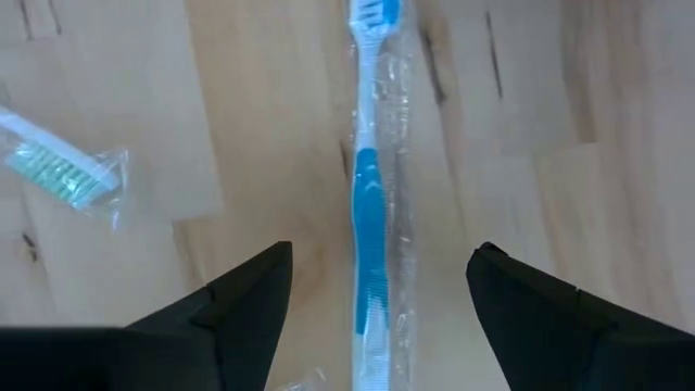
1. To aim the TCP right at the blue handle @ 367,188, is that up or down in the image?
up
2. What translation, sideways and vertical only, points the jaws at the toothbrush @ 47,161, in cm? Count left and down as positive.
(+11.2, -2.6)
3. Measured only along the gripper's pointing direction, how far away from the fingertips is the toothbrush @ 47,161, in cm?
1.9
